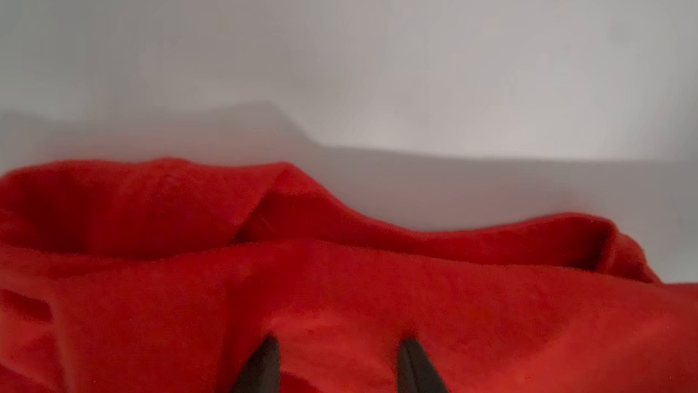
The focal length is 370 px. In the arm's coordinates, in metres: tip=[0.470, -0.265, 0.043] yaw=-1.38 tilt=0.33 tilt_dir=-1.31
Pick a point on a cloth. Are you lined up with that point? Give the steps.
Cloth: pixel (148, 266)
Going straight down, the gripper lands at: (322, 349)
Gap right in the picture ≈ -0.038 m
Gap up in the picture ≈ 0.029 m
Picture right, in the arm's axes = (cos(yaw), sin(yaw)) = (cos(-1.38), sin(-1.38)) = (0.190, -0.982)
Picture up, in the arm's axes = (-sin(yaw), cos(yaw)) = (0.982, 0.190)
Move = gap right * picture right + gap up * picture up = -0.038 * (0.190, -0.982) + 0.029 * (0.982, 0.190) = (0.021, 0.043) m
Target = tip + move = (0.470, -0.265) + (0.021, 0.043) = (0.491, -0.222) m
Length of the move = sqrt(0.021^2 + 0.043^2) = 0.048 m
Lined up (within 0.02 m)? 0.048 >= 0.02, so no
